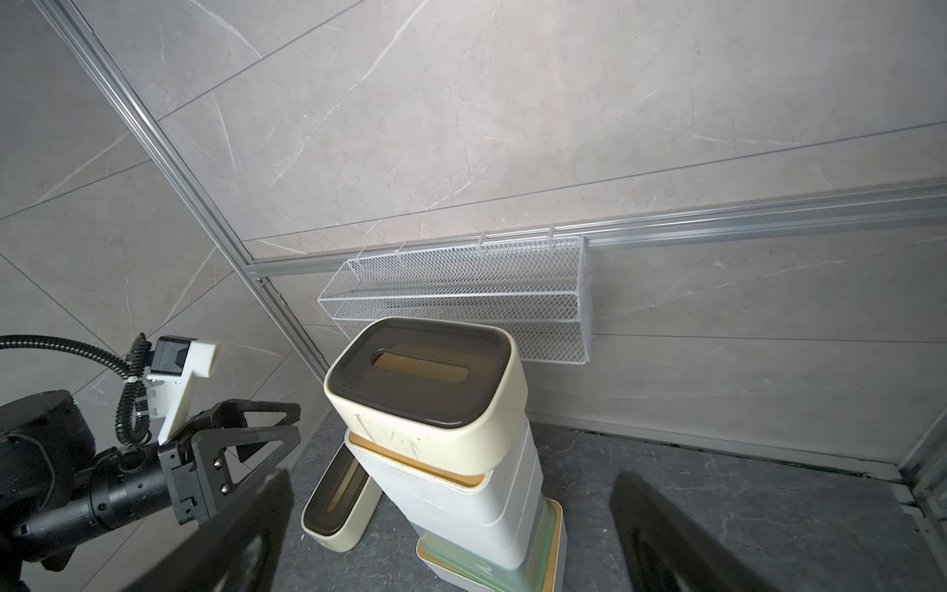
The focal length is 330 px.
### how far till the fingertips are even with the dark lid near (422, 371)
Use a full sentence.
Ignoring sideways offset, the dark lid near (422, 371) is ahead of the fingertips along the gripper's axis by 19.5cm.

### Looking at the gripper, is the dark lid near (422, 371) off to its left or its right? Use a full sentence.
Aligning the TCP with the dark lid near (422, 371) requires a shift to the left.

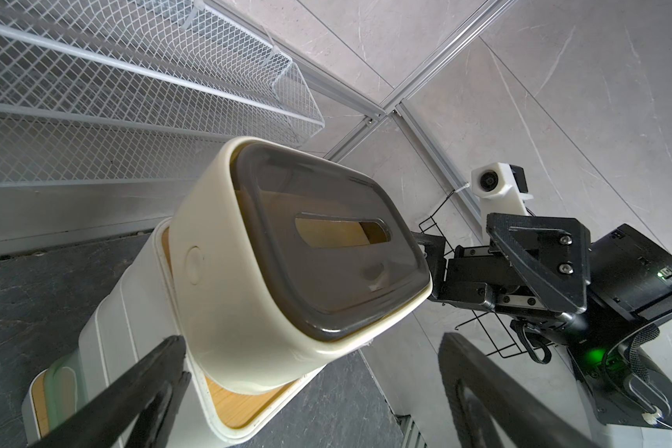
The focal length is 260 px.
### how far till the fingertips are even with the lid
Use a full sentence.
Ignoring sideways offset, the lid is ahead of the fingertips along the gripper's axis by 5.4cm.

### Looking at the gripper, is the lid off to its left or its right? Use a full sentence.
Aligning the TCP with the lid requires a shift to the left.

